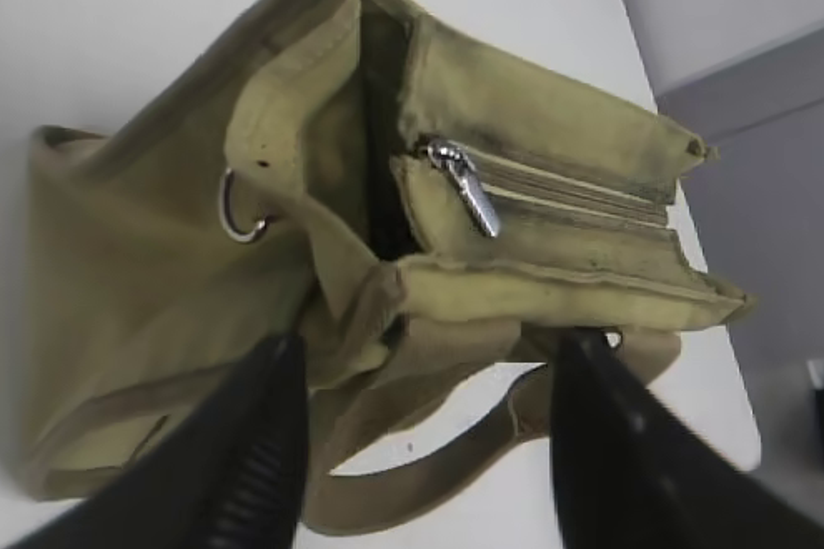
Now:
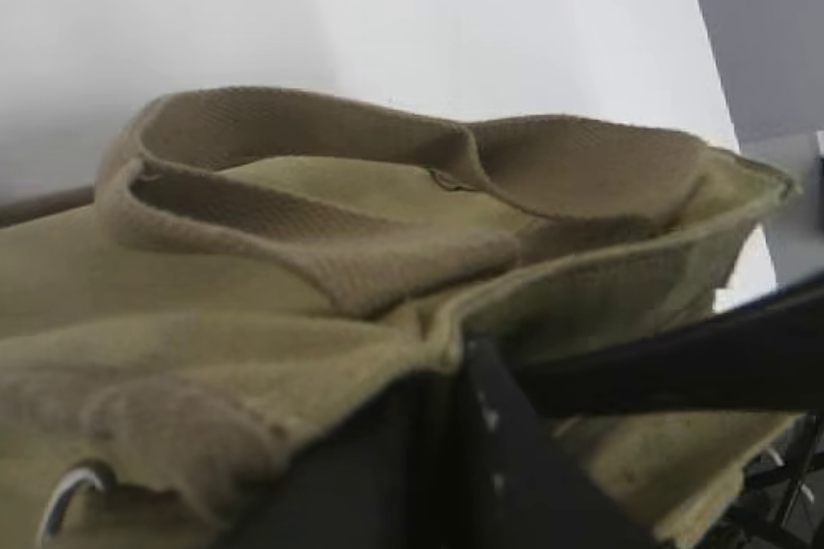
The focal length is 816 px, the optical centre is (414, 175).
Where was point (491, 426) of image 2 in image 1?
on the gripper
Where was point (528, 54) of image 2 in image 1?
hidden
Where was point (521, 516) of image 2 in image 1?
on the gripper
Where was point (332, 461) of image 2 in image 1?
on the gripper
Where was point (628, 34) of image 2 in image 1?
hidden
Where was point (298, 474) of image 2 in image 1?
on the gripper
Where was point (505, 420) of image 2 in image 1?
on the gripper
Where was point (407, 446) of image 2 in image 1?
on the gripper
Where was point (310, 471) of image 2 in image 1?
on the gripper
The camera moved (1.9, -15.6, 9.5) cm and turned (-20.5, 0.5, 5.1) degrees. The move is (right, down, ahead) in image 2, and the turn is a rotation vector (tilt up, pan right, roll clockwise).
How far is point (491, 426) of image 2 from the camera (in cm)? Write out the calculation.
Match in image 1: it moves with the camera, so can't triangulate
Depth by eye ≈ 8.9 cm
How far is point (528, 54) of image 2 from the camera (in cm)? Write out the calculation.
Match in image 1: hidden, so can't triangulate
Depth by eye ≈ 48.7 cm
